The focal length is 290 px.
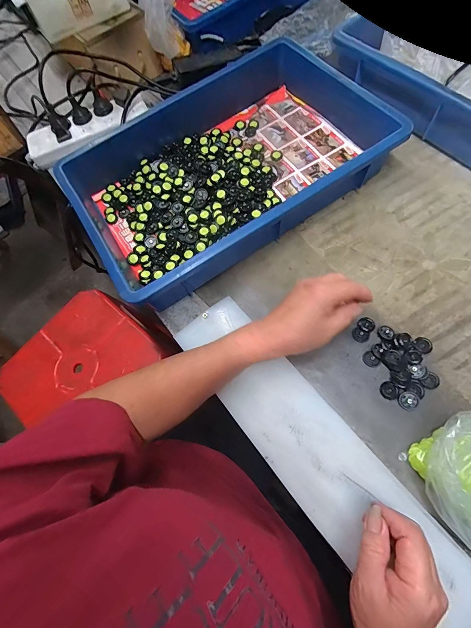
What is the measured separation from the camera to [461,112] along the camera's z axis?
376 millimetres

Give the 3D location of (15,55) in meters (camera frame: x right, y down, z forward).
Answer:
(-0.487, -0.572, 0.641)

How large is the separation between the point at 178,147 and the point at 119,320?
34.5 cm

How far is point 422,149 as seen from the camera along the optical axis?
1.465 feet

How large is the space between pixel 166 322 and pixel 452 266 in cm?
38.6

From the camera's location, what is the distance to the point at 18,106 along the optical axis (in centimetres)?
61.3

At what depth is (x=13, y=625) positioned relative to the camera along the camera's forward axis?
125 millimetres

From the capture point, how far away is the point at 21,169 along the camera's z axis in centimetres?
112.2

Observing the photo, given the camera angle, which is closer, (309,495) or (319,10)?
(309,495)

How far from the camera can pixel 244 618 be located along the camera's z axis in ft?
0.613

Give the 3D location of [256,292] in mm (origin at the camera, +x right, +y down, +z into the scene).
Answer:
(28, -29, 399)

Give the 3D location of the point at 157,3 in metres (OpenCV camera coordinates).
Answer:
(-0.126, -0.499, 0.465)

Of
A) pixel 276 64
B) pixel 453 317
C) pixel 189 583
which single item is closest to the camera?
pixel 189 583

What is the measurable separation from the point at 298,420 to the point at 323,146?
1.380 feet

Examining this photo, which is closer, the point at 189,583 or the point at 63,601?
the point at 63,601

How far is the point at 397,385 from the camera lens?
33.2 centimetres

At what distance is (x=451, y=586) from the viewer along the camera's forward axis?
0.853 ft

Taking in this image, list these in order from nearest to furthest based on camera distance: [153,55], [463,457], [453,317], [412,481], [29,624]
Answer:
[29,624] → [463,457] → [412,481] → [453,317] → [153,55]

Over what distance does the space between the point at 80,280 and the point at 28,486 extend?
1213 millimetres

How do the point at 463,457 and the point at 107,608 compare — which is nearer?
the point at 107,608

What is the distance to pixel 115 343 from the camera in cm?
59.4

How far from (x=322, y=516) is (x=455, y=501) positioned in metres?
0.118

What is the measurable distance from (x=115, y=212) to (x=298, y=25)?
44.3 centimetres
